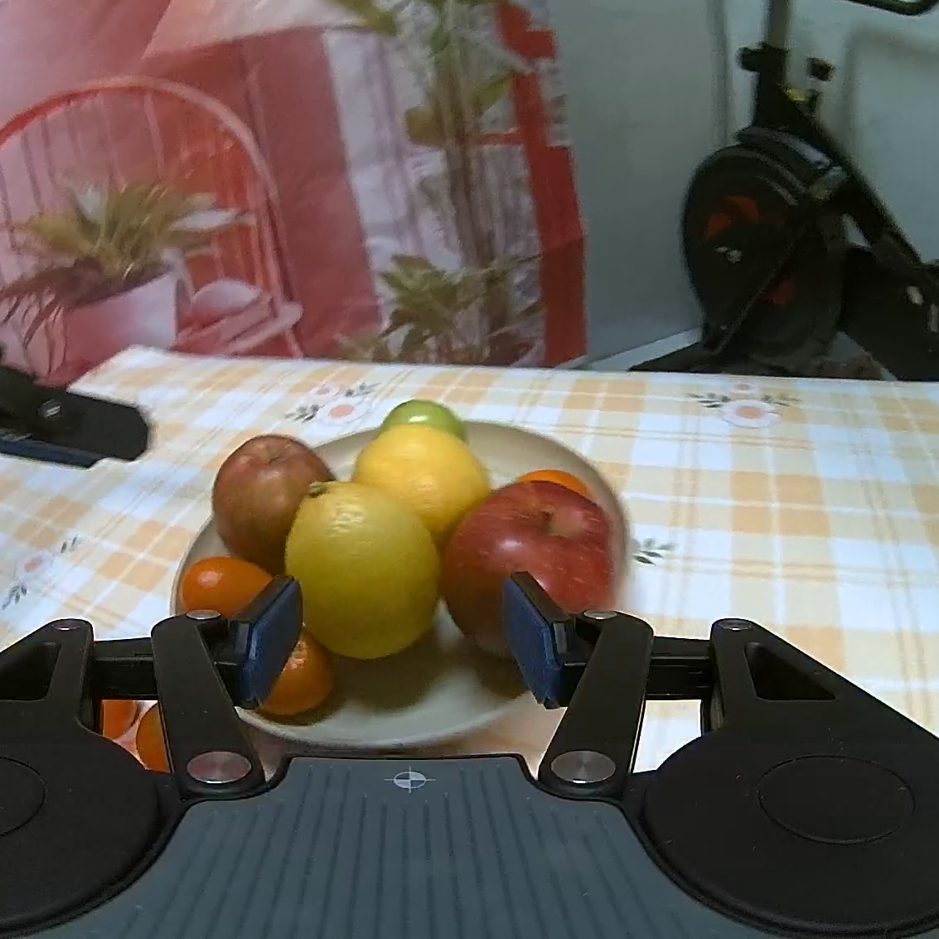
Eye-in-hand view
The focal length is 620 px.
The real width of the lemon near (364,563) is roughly 52 mm.
